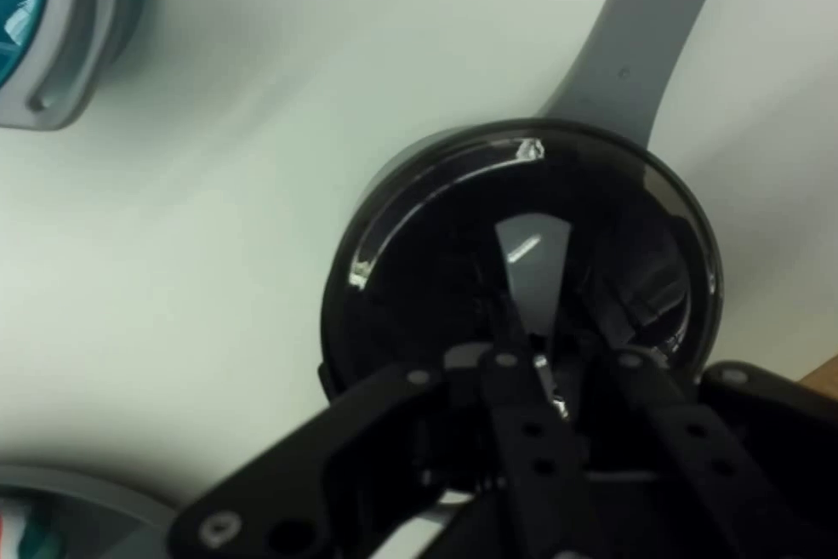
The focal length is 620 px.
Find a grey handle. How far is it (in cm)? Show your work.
Location: (610, 94)
Opposite edges: (600, 15), (681, 49)
Apparent size = √((681 − 600)² + (49 − 15)²) = 88 px
Physical size ≈ 2.4 cm
Distance from the camera = focal length × physical size / apparent size = 620 × 2.4 / 88 = 16.9 cm
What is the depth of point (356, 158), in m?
0.248
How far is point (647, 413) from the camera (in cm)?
10.2
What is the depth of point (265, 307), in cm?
26.5
